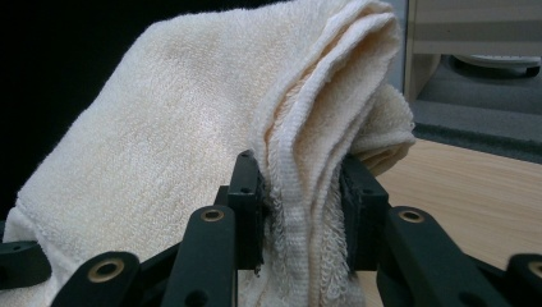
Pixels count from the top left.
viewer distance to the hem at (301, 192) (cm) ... 7.5
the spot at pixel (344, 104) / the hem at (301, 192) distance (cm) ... 2.8
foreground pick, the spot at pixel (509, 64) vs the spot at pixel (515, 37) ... spot at pixel (515, 37)
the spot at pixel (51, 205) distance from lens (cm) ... 12.1
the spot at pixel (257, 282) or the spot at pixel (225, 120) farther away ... spot at pixel (225, 120)
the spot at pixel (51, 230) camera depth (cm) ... 11.8
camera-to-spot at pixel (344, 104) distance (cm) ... 8.0
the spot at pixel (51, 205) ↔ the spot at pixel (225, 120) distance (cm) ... 8.8
